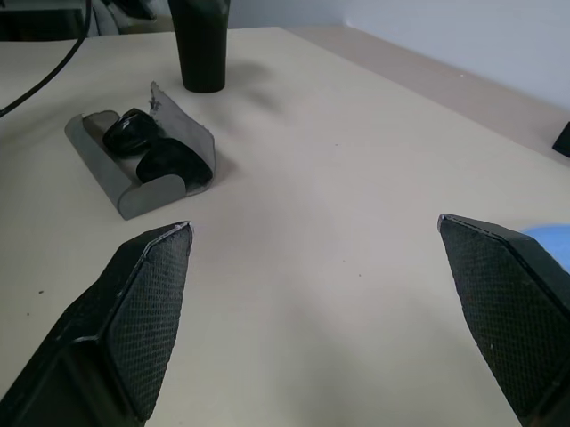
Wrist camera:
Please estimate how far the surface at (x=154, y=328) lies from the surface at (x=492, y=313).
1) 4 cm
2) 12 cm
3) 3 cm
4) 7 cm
4
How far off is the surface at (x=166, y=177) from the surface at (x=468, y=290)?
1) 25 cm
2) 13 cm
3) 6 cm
1
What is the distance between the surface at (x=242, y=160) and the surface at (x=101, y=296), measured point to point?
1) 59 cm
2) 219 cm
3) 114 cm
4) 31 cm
4
